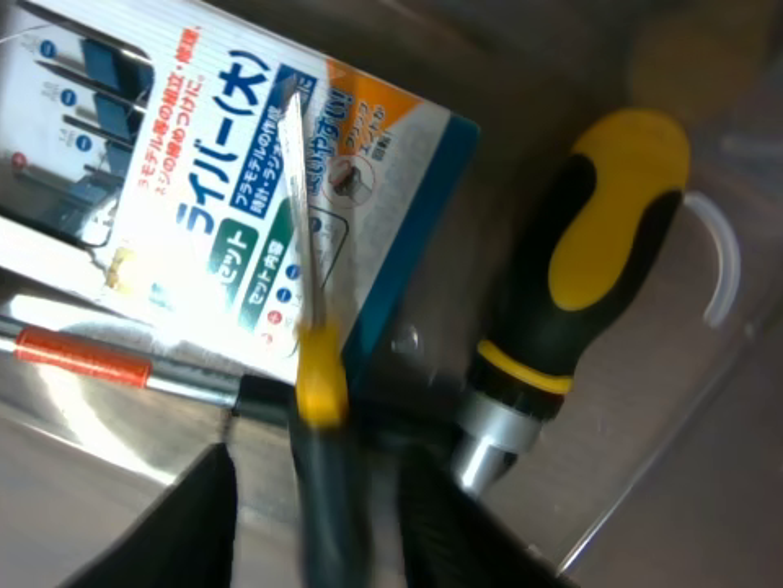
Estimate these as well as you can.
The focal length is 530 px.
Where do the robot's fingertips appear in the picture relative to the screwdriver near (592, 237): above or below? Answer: below
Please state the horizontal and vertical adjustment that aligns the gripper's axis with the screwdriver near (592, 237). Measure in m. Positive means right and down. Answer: [0.064, -0.032]
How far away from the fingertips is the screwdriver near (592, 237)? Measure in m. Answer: 0.084
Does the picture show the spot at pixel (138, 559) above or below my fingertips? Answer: below
